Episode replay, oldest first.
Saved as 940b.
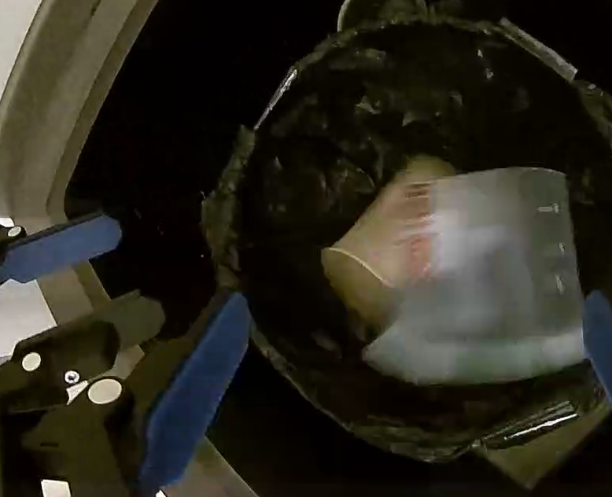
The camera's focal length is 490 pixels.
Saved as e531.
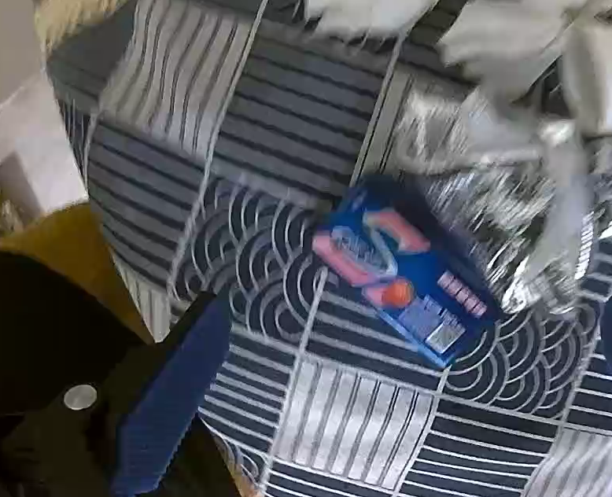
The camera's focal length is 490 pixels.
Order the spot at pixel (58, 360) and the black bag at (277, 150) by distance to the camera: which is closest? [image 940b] That's the spot at pixel (58, 360).
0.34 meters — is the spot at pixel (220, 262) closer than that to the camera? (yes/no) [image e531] yes
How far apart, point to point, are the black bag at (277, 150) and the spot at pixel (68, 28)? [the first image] It's about 0.194 meters.
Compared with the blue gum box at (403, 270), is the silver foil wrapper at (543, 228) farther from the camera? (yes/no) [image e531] no
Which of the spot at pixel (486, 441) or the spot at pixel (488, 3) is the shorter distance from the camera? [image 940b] I'd say the spot at pixel (486, 441).
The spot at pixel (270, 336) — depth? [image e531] Looks like 0.259 meters.
